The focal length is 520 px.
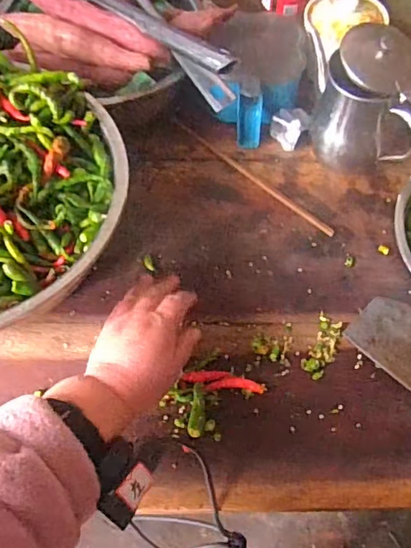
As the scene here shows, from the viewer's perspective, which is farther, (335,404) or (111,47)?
(111,47)

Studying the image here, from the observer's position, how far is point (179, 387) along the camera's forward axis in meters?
0.487

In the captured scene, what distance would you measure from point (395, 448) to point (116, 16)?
514 millimetres

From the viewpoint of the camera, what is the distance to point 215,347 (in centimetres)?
50.9

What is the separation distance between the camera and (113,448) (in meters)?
0.375

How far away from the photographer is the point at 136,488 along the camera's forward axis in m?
0.372

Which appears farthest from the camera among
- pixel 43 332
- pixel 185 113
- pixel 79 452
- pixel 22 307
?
pixel 185 113

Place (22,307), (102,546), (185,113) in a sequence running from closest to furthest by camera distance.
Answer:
(22,307) → (185,113) → (102,546)

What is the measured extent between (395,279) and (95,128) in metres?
0.334

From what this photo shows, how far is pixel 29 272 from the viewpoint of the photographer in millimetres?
452

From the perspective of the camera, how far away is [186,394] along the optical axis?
1.585 feet

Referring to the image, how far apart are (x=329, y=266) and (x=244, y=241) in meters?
0.094

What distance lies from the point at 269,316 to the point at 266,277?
44mm

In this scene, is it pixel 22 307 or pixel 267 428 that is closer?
pixel 22 307

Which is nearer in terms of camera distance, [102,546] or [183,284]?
[183,284]

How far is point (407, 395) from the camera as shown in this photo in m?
0.475

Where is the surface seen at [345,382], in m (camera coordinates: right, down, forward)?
(0.135, 0.105, 0.487)

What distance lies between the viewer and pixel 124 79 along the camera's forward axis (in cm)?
59.7

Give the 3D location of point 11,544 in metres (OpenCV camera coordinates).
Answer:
(-0.111, 0.155, 0.290)

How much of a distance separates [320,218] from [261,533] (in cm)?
89.9

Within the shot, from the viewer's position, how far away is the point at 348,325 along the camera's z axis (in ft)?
1.676

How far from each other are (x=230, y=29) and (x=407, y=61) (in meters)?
0.213

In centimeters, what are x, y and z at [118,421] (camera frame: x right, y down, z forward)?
(-6.5, 11.2, 38.5)
